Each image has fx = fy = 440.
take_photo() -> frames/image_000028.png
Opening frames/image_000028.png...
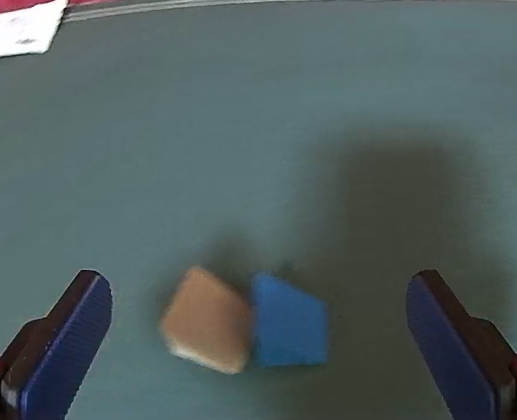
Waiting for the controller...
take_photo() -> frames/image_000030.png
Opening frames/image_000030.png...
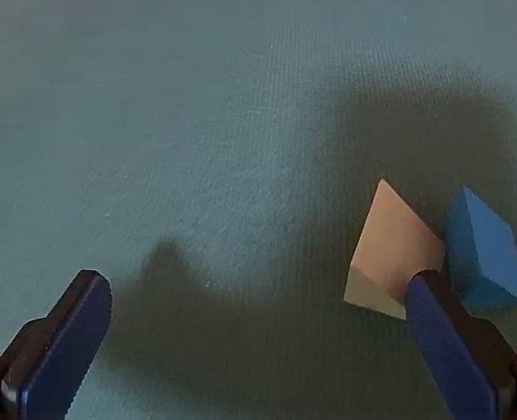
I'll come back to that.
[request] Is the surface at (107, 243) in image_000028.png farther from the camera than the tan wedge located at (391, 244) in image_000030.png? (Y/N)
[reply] Y
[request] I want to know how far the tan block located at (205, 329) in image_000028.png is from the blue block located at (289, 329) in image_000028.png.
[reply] 0.033m
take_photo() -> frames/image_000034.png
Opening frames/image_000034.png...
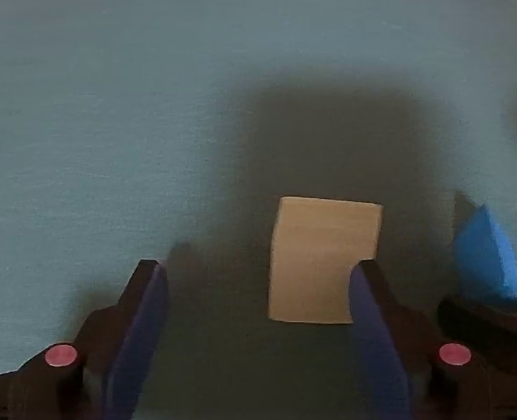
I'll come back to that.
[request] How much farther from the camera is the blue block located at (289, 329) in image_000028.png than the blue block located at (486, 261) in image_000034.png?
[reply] 0.036m
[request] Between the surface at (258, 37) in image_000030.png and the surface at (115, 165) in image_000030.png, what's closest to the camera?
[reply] the surface at (115, 165) in image_000030.png
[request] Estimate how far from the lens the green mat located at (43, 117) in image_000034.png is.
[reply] 0.169m
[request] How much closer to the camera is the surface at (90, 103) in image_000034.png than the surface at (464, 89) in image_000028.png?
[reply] 0.116m
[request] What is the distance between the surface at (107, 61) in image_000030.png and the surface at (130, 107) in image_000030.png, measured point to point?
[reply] 0.046m
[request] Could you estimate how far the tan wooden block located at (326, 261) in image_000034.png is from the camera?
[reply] 0.123m
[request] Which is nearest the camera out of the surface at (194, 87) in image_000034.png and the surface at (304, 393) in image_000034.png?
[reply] the surface at (304, 393) in image_000034.png
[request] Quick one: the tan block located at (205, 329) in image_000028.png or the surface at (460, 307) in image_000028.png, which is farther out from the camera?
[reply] the tan block located at (205, 329) in image_000028.png
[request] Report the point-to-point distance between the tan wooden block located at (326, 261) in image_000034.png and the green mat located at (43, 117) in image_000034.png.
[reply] 0.131m
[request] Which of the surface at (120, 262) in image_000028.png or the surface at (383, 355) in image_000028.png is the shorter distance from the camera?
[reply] the surface at (383, 355) in image_000028.png
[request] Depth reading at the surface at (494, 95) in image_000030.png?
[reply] 0.181m
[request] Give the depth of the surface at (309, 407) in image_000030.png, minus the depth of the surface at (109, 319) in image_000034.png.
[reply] 0.029m
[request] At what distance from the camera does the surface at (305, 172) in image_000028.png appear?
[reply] 0.247m
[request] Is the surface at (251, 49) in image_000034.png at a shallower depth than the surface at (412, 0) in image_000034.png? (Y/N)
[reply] Y
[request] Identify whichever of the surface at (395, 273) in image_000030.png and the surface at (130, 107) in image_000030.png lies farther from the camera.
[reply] the surface at (130, 107) in image_000030.png
